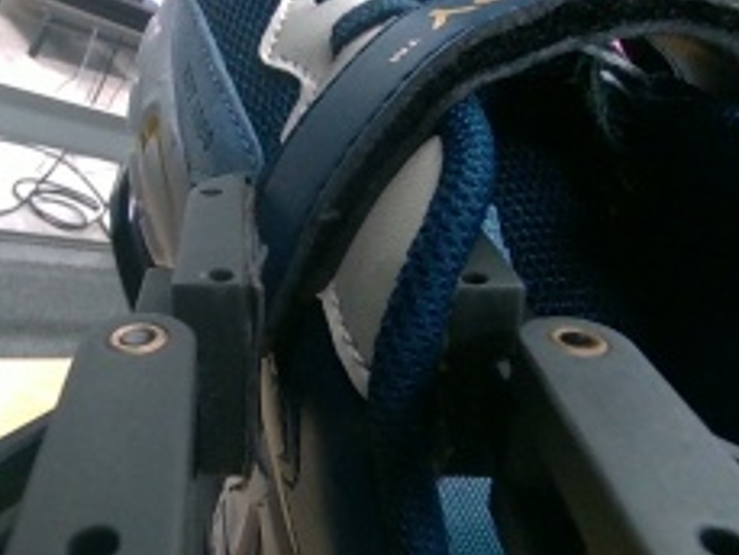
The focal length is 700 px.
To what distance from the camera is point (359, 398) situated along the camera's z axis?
86mm

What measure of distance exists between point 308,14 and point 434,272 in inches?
3.03

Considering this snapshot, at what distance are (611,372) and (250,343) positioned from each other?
0.039 m

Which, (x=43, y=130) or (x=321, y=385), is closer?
(x=321, y=385)

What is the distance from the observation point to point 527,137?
0.476ft

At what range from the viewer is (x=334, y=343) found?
87 millimetres

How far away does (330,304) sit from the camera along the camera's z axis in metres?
0.089

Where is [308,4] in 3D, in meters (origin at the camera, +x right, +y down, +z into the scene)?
(-0.013, -0.056, 0.140)

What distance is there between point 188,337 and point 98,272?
6.340 feet

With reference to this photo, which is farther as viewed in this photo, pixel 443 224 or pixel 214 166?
pixel 214 166

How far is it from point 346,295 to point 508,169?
6.9cm

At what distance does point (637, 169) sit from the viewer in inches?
5.44

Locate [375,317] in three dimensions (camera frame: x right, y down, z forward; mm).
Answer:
(0, 5, 87)

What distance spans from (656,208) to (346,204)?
75mm

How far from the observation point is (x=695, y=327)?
5.33 inches

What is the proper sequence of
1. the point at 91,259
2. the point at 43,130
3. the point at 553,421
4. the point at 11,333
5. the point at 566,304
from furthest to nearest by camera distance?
the point at 91,259 → the point at 43,130 → the point at 11,333 → the point at 566,304 → the point at 553,421

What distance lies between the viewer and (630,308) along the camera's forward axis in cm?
14.8

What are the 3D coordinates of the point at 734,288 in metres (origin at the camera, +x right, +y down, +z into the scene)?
(0.060, 0.002, 0.125)

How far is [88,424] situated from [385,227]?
0.044 meters

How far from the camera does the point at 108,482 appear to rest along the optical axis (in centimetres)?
5.5

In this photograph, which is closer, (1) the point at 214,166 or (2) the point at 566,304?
(1) the point at 214,166

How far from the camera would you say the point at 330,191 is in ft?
0.287

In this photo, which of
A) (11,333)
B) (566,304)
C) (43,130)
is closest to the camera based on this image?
(566,304)
